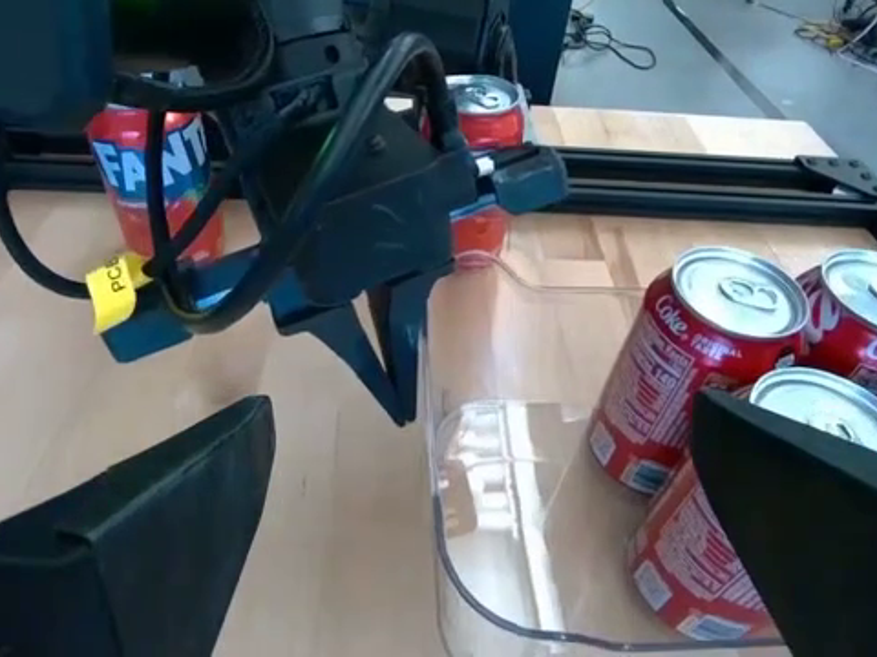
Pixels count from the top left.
**Could you tell me how far to the left or right the red soda can @ x=119, y=125 is from the fingers (cm)? Digits only. Use signs: + is right.**
-18.3

**Tell me whether the red soda can @ x=119, y=125 is above or below the gripper axis in the wrist view, and how far. Use cm. Digits only. Positive means up.**
4.8

